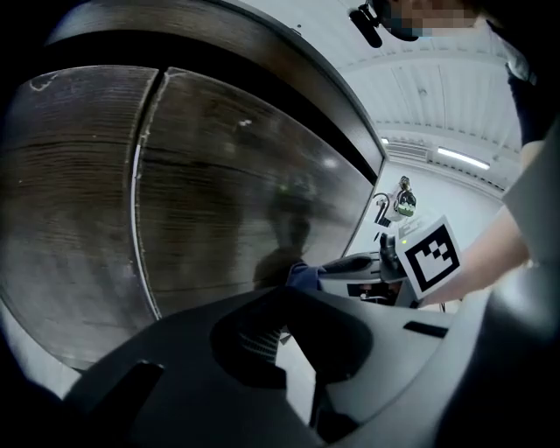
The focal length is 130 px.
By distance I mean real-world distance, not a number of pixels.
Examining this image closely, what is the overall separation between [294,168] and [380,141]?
0.217m

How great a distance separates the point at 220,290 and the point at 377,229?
48.84 inches

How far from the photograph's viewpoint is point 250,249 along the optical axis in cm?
14.8

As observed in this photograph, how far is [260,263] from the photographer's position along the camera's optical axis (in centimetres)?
16.7

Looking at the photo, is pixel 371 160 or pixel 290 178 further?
pixel 371 160

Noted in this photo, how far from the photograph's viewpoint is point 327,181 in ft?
0.558

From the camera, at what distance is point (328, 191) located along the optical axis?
180 mm

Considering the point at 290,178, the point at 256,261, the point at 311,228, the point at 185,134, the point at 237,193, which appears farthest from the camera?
the point at 311,228

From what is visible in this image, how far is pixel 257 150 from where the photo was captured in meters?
0.106

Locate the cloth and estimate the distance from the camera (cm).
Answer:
[304,277], 18.5 cm

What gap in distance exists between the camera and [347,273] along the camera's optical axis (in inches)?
6.40

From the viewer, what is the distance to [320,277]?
0.177 meters

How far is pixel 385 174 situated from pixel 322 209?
4.601 meters

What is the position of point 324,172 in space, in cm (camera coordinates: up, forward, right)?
(6.5, 16.0, 5.4)

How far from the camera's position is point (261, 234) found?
0.148 metres

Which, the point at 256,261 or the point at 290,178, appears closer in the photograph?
the point at 290,178

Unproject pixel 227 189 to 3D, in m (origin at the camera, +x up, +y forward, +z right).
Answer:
(0.029, 0.108, -0.047)

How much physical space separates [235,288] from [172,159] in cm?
16.0
